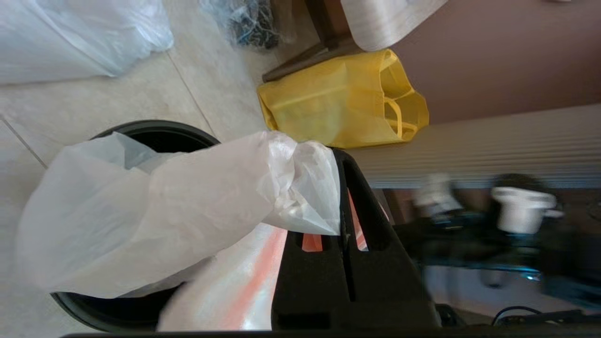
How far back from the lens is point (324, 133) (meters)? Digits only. 0.73
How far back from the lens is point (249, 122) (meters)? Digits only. 0.84
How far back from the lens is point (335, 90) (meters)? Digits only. 0.62
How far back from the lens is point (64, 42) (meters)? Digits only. 0.48
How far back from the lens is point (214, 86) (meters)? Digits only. 0.76
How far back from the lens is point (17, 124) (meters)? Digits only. 0.50
